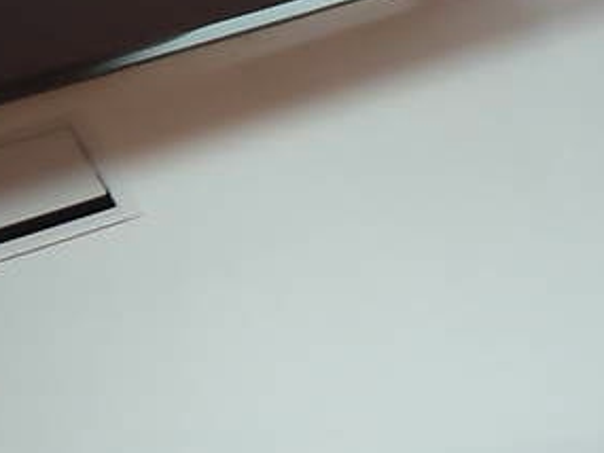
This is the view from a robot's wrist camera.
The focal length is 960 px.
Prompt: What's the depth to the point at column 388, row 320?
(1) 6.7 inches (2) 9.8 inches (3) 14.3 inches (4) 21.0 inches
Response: 4

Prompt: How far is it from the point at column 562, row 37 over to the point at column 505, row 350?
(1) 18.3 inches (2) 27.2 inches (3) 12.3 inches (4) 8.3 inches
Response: 3

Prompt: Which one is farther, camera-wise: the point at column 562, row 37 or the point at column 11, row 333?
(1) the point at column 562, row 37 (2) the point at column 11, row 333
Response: 1

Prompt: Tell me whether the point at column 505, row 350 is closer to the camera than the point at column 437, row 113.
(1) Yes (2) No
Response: 1

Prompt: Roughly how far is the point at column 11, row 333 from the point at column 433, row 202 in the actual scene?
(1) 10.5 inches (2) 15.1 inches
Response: 1

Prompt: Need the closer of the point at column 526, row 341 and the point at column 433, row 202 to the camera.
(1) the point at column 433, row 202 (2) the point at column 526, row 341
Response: 2

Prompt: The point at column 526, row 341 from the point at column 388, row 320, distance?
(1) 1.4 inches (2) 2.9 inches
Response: 2

